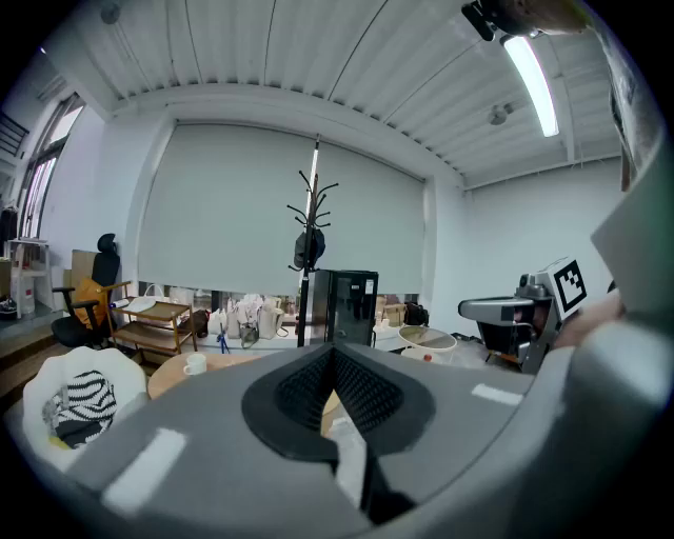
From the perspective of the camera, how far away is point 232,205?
131.9 centimetres

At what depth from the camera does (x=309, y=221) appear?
1.08 metres

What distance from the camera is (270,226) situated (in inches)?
57.39

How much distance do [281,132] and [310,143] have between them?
35.5 cm

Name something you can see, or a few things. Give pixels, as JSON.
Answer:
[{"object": "sofa", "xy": [42, 395]}]

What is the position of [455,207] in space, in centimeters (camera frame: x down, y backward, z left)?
(-100.7, -226.6, -214.5)

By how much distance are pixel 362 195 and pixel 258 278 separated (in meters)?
1.49

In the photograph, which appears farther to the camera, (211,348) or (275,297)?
(275,297)

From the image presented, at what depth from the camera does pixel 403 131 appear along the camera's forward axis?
1654 millimetres

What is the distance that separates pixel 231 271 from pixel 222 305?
15.73 inches

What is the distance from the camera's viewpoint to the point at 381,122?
5.165 ft

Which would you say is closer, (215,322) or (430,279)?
(215,322)

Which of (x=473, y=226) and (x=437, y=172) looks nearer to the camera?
(x=437, y=172)

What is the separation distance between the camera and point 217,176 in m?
1.24

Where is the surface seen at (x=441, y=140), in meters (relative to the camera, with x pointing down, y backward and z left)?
(-1.783, -1.636, -1.559)

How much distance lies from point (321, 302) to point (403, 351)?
119.1cm

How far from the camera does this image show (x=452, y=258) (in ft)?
7.17

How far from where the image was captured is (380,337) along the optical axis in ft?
5.60
